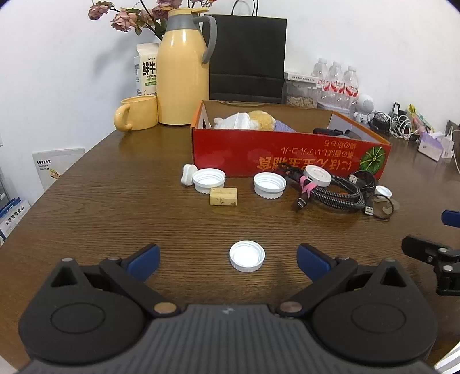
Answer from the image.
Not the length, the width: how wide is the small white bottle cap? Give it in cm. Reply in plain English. Just about 3.1 centimeters.
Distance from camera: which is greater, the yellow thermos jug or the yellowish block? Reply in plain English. The more distant is the yellow thermos jug.
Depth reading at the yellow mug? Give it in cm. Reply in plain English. Maybe 46.4 centimeters.
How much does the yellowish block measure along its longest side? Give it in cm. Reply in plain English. My estimate is 3.2 centimeters.
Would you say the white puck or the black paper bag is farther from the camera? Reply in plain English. The black paper bag is farther.
